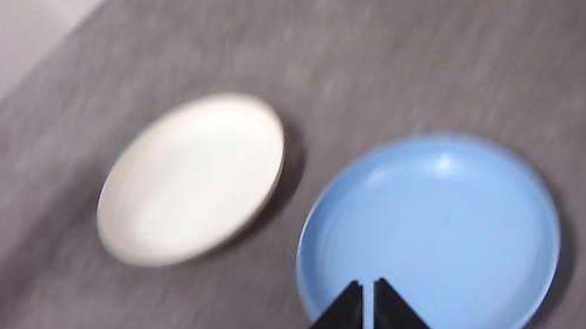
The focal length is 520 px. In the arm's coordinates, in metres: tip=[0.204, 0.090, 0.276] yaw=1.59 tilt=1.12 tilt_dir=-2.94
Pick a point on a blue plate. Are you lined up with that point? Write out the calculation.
Blue plate: at (445, 216)
Spot straight below the gripper: below the picture
Offset right in the picture ≈ -0.017 m
Offset up in the picture ≈ 0.196 m
Picture right, in the arm's axes = (cos(yaw), sin(yaw)) = (cos(1.59), sin(1.59)) = (-0.019, 1.000)
Picture up, in the arm's axes = (-sin(yaw), cos(yaw)) = (-1.000, -0.019)
Move = offset right × picture right + offset up × picture up = -0.017 × (-0.019, 1.000) + 0.196 × (-1.000, -0.019) = (-0.196, -0.021) m
New position = tip + move = (0.204, 0.090) + (-0.196, -0.021) = (0.008, 0.069) m
Length of the move = √((-0.196)² + (-0.021)²) = 0.197 m
Lined up (within 0.02 m)? 0.197 ≥ 0.02, so no
